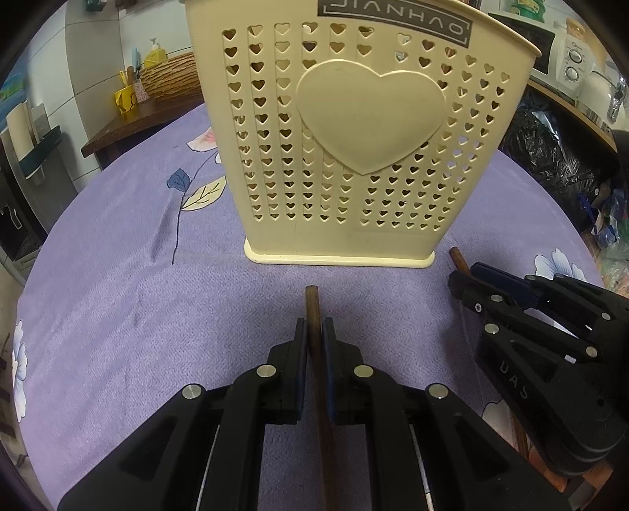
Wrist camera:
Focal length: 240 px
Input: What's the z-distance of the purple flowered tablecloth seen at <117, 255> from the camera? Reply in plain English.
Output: The distance between the lens and the purple flowered tablecloth seen at <117, 255> is 150 mm.
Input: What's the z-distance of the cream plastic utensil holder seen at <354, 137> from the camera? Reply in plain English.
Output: The distance between the lens and the cream plastic utensil holder seen at <354, 137> is 83 mm.
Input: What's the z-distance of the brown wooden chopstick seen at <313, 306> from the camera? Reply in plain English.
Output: The distance between the lens and the brown wooden chopstick seen at <313, 306> is 133 mm.
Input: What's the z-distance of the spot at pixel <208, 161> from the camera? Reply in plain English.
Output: The distance between the lens and the spot at pixel <208, 161> is 227 mm.
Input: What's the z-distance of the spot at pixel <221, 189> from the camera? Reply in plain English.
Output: The distance between the lens and the spot at pixel <221, 189> is 198 mm.
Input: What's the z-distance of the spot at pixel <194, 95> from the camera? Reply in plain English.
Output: The distance between the lens and the spot at pixel <194, 95> is 485 mm.
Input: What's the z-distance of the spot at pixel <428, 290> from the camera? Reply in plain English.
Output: The estimated depth of the spot at pixel <428, 290> from the camera is 145 mm.
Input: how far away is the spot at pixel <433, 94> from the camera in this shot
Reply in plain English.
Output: From the lens, the spot at pixel <433, 94> is about 64 mm away.
